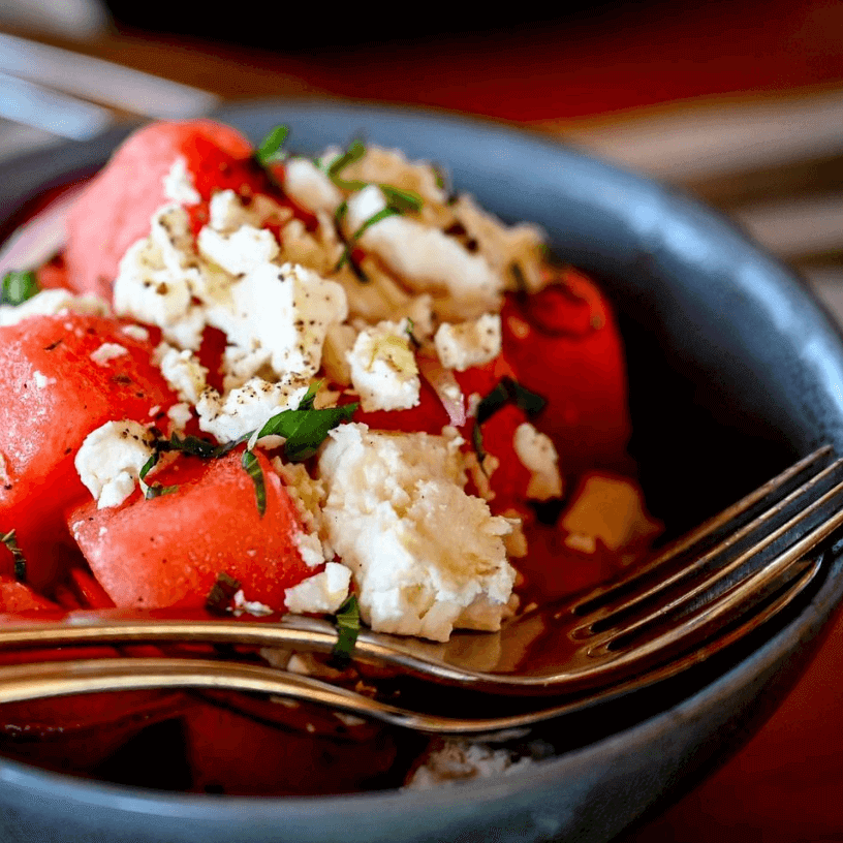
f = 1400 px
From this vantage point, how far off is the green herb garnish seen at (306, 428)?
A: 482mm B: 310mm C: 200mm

C

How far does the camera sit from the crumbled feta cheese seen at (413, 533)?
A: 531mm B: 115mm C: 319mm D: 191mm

D

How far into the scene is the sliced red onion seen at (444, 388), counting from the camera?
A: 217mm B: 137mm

A

